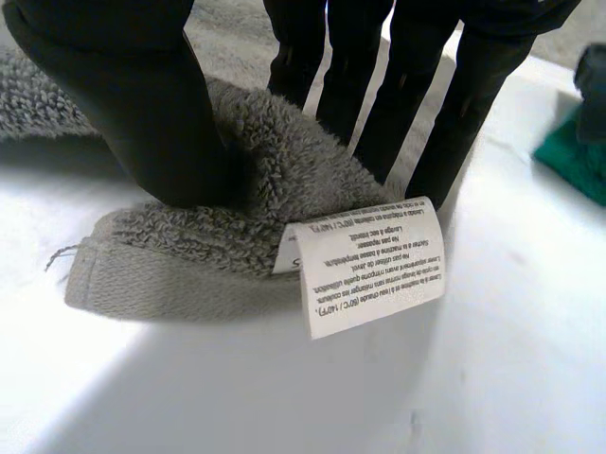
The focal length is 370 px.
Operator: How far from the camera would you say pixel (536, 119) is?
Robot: The depth is 30.4 centimetres.
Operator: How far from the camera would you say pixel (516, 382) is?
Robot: The depth is 11.7 centimetres.
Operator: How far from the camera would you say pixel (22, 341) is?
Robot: The depth is 9.2 centimetres.
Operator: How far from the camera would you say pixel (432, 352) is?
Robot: The depth is 11.8 centimetres.
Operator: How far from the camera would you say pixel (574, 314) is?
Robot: The depth is 14.6 centimetres.
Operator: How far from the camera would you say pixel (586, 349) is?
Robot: The depth is 13.4 centimetres.
